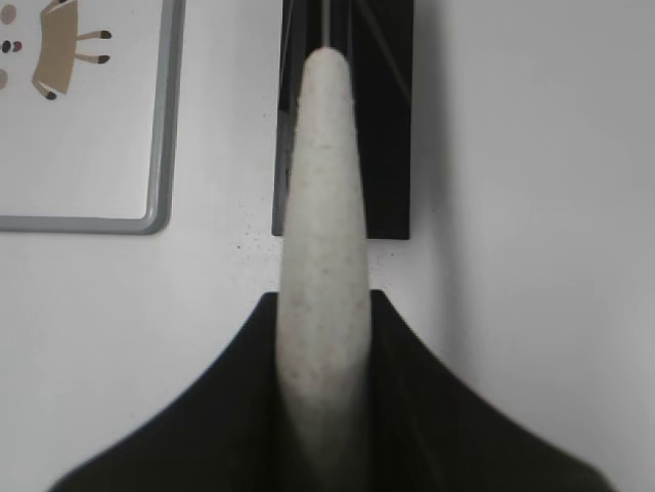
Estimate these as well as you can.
How much extra depth does pixel (57,198) have over pixel (623,403)? ~3.9 centimeters
what depth is pixel (367,228) at ~28.2 centimeters
Camera distance of pixel (241,258)? ~29.0 centimeters
depth from camera for pixel (493,342) ~27.1 centimeters
If I'm looking through this camera, how far away is pixel (520,83)? ~28.6 centimeters
Tell me the distance between pixel (367,228) and pixel (520,83). ~11.9 centimeters
Pixel (49,355) — depth? ~29.4 centimeters
